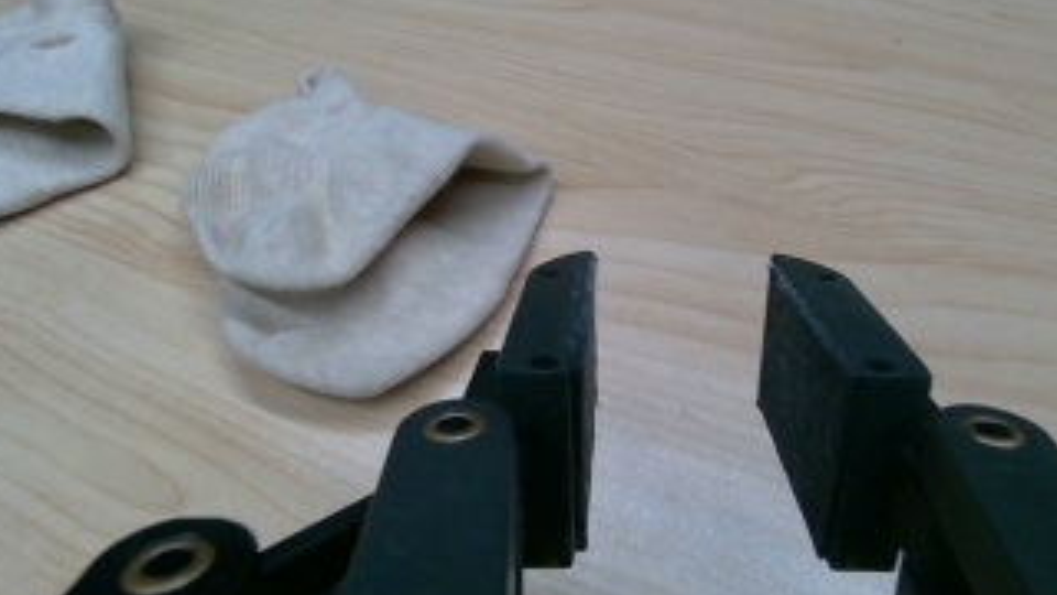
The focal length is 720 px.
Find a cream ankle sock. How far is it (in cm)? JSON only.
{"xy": [364, 213], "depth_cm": 17.9}
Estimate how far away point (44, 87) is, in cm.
20.8
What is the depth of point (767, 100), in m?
0.251
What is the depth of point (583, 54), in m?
0.267
